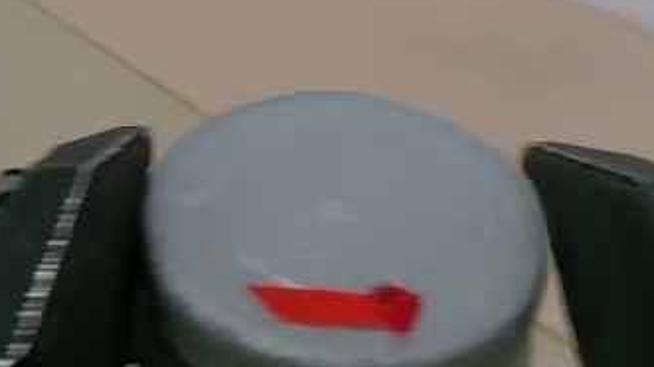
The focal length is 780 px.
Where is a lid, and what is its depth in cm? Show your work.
Pixel: (346, 243)
Edge pixels: (151, 258), (544, 258)
Apparent span = 544 - 151 = 393 px
True span: about 4.1 cm
Depth = focal length * true span / apparent span = 780 * 4.1 / 393 = 8.1 cm
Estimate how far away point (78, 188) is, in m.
0.075
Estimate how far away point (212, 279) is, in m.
0.078
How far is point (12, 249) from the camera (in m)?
0.067
